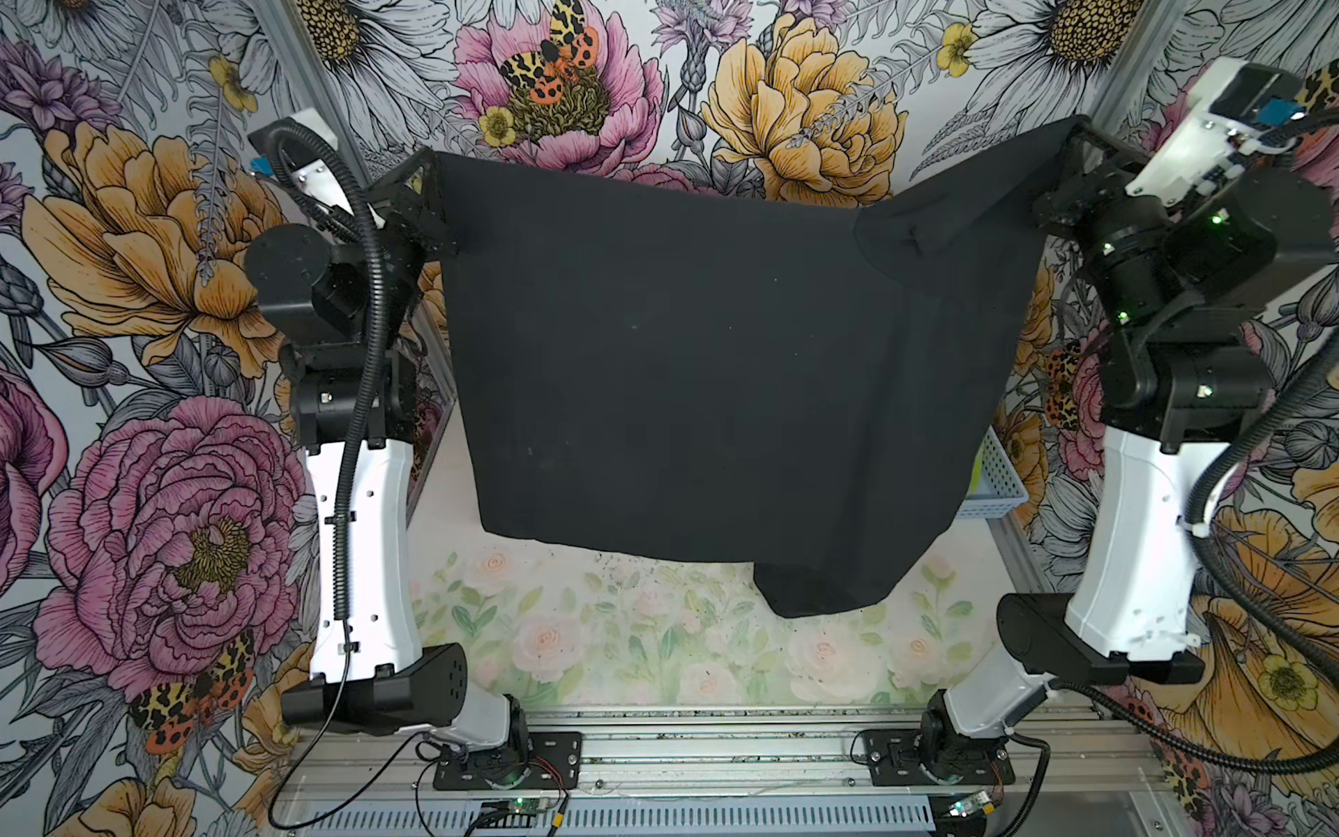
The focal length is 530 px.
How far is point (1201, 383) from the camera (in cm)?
35.6
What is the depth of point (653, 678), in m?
0.83
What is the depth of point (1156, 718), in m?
0.76
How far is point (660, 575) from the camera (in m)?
0.94
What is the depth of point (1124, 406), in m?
0.38
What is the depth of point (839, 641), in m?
0.87
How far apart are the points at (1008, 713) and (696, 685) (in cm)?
42.3
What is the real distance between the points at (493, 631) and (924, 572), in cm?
75.3
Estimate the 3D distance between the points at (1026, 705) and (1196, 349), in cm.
40.2
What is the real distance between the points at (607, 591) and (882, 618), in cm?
46.9
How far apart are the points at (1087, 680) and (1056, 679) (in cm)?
3.8
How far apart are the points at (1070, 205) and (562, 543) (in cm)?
67.8
